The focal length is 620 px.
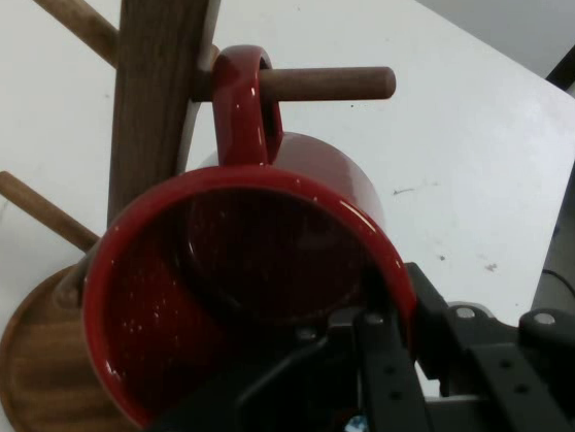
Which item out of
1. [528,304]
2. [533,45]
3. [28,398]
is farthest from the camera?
[533,45]

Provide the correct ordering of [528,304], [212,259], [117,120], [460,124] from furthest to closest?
[460,124], [528,304], [212,259], [117,120]

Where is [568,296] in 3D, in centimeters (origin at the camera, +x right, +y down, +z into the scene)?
(59.4, 17.1, 132.2)

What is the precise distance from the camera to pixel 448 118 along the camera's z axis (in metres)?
0.639

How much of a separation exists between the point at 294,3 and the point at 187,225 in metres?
0.486

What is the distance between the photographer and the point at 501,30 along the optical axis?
3.439 feet

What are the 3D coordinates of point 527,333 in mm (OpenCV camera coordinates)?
(55, 27, 144)

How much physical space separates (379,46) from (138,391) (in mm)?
551

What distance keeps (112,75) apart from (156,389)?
37.6 centimetres

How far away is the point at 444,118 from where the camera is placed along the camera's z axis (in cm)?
63.8

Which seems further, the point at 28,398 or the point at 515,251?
the point at 515,251

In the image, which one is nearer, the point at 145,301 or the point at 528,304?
the point at 145,301

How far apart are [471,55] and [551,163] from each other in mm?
154

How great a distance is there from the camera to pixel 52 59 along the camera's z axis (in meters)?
0.506

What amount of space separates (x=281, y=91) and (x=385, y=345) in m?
0.078

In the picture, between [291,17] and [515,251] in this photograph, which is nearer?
[515,251]

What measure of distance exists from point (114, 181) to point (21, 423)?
204mm

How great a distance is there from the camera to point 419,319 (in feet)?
0.539

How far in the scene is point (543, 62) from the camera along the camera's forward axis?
107.7 centimetres

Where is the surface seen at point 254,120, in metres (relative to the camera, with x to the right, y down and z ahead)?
(-0.009, -0.026, 0.168)

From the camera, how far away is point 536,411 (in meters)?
0.102

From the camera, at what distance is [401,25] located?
0.696 meters

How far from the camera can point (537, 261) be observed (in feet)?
1.884
